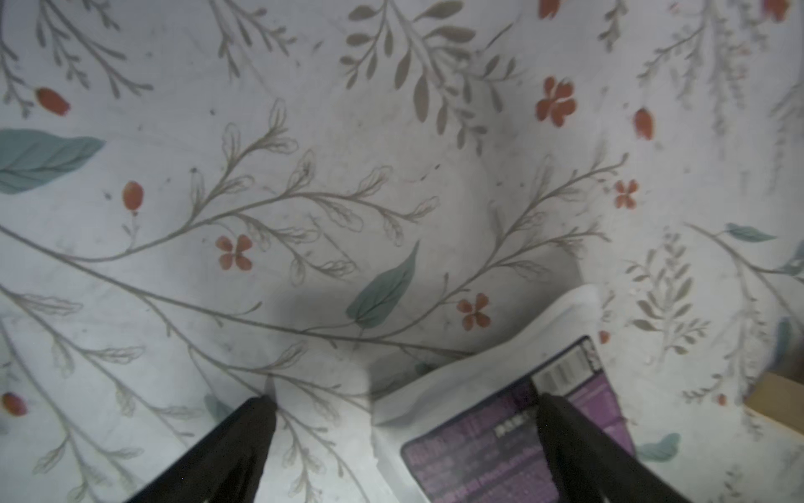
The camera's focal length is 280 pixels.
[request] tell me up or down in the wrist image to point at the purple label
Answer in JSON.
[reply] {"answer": "down"}
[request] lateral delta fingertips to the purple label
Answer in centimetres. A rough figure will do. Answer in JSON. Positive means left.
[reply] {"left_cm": -3}
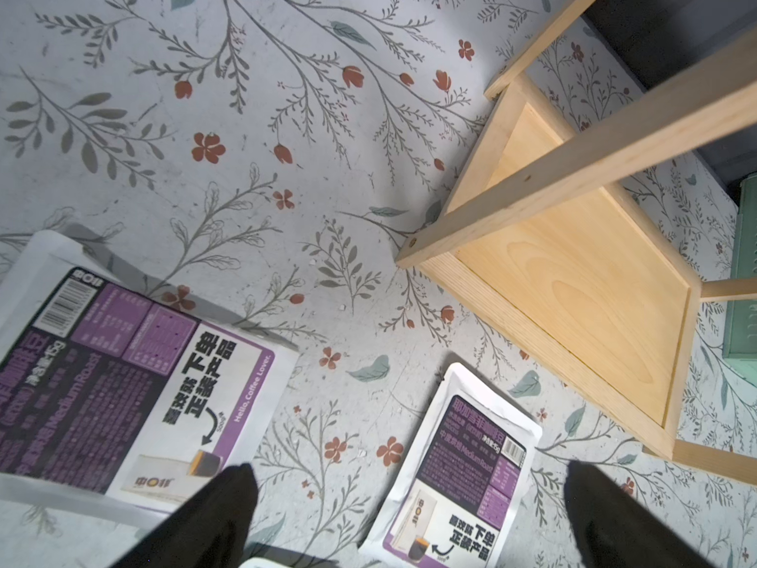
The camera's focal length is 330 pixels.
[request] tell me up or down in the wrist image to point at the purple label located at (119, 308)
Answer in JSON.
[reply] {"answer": "up"}
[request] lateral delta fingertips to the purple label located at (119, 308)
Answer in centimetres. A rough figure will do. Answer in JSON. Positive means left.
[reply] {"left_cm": 13}
